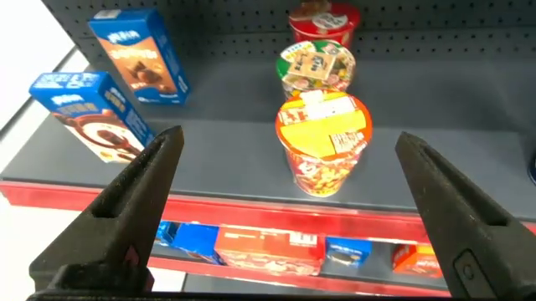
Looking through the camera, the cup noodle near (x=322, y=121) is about 27.3 cm away.
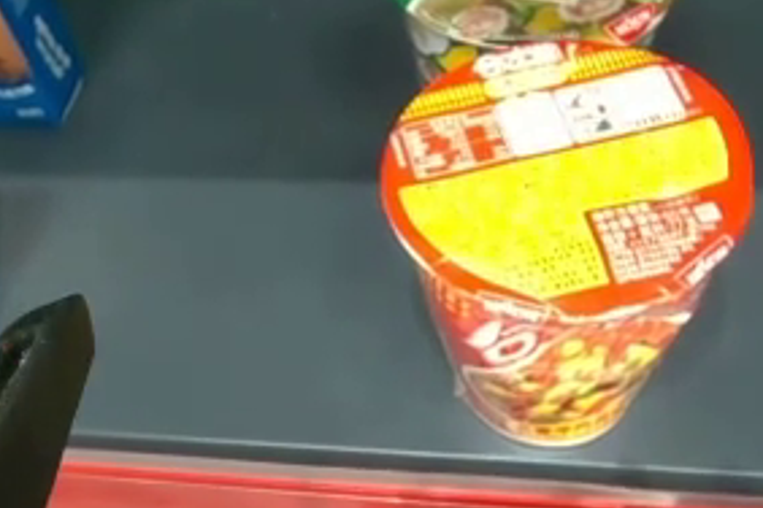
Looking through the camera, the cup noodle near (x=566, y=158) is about 22.8 cm away.
